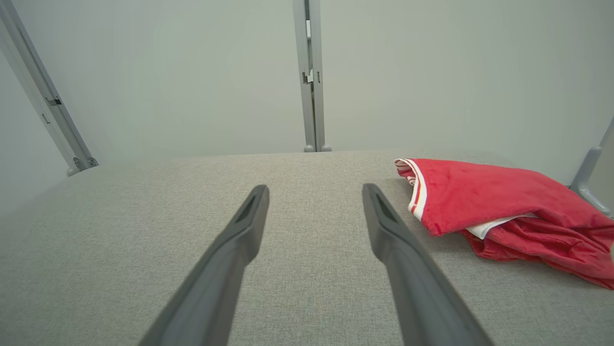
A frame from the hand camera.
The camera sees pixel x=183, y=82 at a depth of 33.4 in.
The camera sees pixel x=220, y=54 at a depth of 31.1 in.
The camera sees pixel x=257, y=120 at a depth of 35.3 in.
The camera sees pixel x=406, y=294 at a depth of 2.5 in.
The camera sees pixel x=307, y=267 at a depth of 11.0 in.
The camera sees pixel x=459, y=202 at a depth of 10.8 in.
